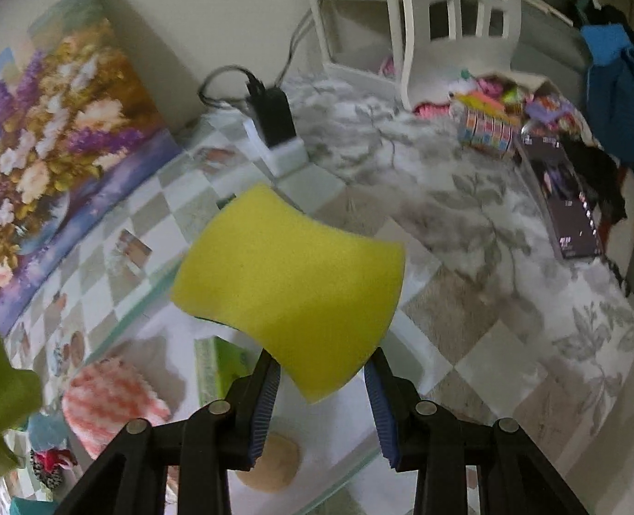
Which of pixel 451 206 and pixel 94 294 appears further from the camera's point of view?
pixel 94 294

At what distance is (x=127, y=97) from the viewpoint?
1.025 feet

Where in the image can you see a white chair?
(457, 24)

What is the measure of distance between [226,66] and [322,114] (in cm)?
24.1

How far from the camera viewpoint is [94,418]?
5.87 inches

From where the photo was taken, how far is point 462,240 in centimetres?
24.5

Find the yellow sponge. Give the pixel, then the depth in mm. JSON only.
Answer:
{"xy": [291, 287], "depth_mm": 111}

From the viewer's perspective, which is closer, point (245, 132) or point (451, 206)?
point (451, 206)

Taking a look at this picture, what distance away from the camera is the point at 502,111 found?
30.5 centimetres

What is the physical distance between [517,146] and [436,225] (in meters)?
0.155

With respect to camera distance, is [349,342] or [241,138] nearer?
[349,342]

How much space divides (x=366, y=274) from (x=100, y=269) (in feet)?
1.249

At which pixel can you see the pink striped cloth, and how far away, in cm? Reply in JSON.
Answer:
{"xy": [116, 398], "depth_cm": 17.0}

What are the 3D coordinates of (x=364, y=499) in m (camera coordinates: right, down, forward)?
(0.035, 0.174, 0.148)

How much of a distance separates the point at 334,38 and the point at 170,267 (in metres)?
0.589

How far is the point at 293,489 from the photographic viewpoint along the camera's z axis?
0.515ft

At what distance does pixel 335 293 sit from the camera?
0.108 metres

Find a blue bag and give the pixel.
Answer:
[632, 111]

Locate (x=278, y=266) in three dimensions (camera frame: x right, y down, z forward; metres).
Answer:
(-0.016, 0.004, 0.116)

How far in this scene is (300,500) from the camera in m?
0.152

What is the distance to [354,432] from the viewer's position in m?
0.175

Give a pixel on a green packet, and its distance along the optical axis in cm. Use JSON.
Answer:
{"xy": [219, 370], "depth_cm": 17.2}
